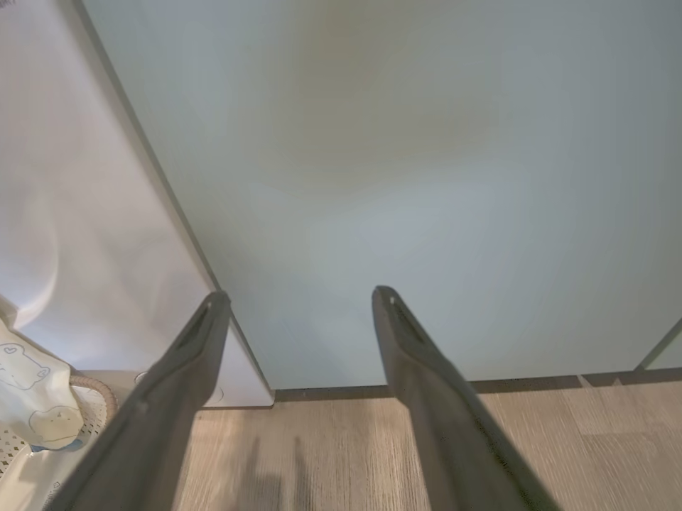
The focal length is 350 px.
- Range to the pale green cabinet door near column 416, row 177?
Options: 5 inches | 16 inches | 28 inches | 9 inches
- 9 inches
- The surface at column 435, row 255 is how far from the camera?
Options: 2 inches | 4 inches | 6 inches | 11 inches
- 11 inches
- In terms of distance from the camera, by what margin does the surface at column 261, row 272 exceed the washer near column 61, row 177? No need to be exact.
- 3 inches
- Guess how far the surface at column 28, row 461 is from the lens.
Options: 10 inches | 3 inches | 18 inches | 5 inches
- 18 inches
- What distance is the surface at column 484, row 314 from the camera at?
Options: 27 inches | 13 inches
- 13 inches
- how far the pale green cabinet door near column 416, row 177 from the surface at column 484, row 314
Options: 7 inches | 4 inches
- 7 inches
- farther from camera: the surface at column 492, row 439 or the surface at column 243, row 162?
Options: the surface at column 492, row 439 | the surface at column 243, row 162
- the surface at column 243, row 162
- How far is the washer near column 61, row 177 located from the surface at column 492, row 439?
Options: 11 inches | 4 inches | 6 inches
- 11 inches
